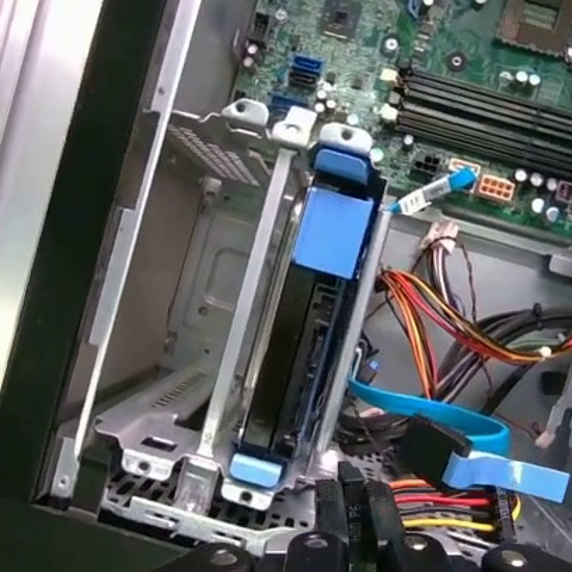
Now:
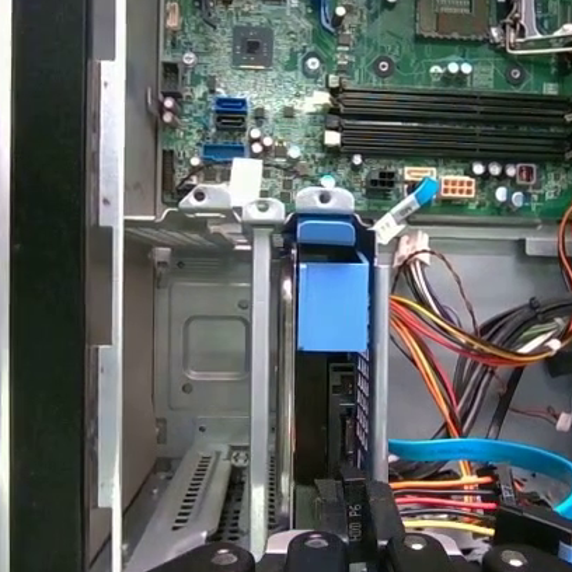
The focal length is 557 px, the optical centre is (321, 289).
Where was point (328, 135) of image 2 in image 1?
[387, 110]
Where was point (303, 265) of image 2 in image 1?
[314, 189]
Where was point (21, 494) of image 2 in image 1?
[30, 310]
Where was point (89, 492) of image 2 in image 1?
[83, 328]
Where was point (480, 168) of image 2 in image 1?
[522, 176]
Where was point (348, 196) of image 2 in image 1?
[368, 139]
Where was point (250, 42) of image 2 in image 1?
[339, 13]
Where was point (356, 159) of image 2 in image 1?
[408, 139]
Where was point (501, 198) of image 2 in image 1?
[536, 209]
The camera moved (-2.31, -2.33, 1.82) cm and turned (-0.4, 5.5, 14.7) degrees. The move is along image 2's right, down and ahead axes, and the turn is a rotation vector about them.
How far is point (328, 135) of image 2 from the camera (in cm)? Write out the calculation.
Same point in image 1: (387, 110)
Lens distortion: small
With the camera's turn undone = (387, 110) rotated by (0.4, -5.5, -14.7) degrees = (286, 102)
Shift in x = 286 − 328 = -42 px
Pixels from centre = 286 − 321 = -35 px
Depth = (focal length × move right − pixels from centre × move ahead) ÷ shift = (557 × (-2.31) − (-35) × 1.82) ÷ (-42) = (-1286.67 − (-63.7)) ÷ (-42) = -1222.97 ÷ (-42) = 29.1 cm
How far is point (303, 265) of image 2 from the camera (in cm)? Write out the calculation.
Same point in image 1: (314, 189)
Lens distortion: small
With the camera's turn undone = (314, 189) rotated by (0.4, -5.5, -14.7) degrees = (235, 196)
Shift in y = 196 − 265 = -69 px
Pixels from centre = 196 − 289 = -93 px
Depth = (focal length × move down − pixels from centre × move ahead) ÷ shift = (557 × (-2.33) − (-93) × 1.82) ÷ (-69) = (-1297.81 − (-169.26)) ÷ (-69) = -1128.55 ÷ (-69) = 16.4 cm
